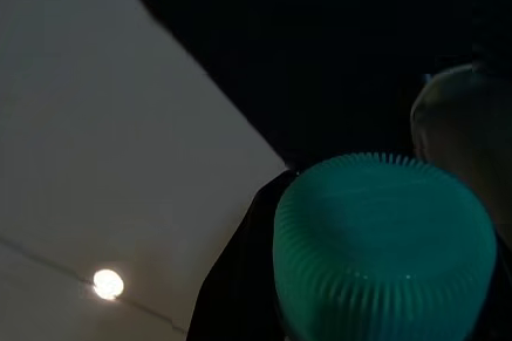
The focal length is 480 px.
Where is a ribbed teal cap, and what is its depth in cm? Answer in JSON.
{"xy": [386, 244], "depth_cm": 6.3}
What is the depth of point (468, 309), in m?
0.063
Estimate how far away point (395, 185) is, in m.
0.073
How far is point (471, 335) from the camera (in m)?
0.066
